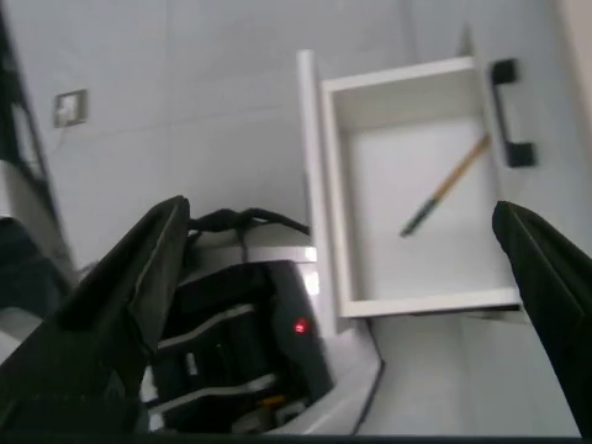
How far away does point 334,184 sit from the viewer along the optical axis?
1.773ft

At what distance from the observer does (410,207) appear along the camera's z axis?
0.643 metres

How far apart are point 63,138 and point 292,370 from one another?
1.107m

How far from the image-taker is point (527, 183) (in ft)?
1.146

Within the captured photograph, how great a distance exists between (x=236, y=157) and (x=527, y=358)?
922 mm

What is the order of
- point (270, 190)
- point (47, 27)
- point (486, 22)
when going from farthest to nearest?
point (47, 27)
point (270, 190)
point (486, 22)

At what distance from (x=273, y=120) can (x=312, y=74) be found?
0.630 m

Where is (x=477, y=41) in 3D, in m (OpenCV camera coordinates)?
(0.213, -0.212, 0.461)

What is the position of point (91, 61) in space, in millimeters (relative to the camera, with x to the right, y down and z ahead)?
(-693, -548, 1393)

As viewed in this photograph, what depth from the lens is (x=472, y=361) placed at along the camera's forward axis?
73.9cm

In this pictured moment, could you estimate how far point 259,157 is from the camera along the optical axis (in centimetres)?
115.0

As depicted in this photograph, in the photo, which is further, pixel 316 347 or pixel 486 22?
pixel 316 347

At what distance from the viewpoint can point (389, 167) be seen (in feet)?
2.178

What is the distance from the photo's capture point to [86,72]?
1.389 m

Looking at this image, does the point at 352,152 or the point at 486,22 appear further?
the point at 352,152

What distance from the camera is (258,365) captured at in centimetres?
84.5

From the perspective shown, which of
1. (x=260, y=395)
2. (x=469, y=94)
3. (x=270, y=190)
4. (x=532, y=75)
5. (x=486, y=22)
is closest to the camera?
(x=532, y=75)

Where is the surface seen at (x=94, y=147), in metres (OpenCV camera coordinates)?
(-0.650, -0.241, 1.326)

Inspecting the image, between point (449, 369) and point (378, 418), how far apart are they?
206 millimetres

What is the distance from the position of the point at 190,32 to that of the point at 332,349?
108.0cm

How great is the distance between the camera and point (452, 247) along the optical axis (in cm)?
61.4

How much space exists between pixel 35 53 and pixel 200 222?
43.89 inches

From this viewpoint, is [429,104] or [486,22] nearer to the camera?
[486,22]
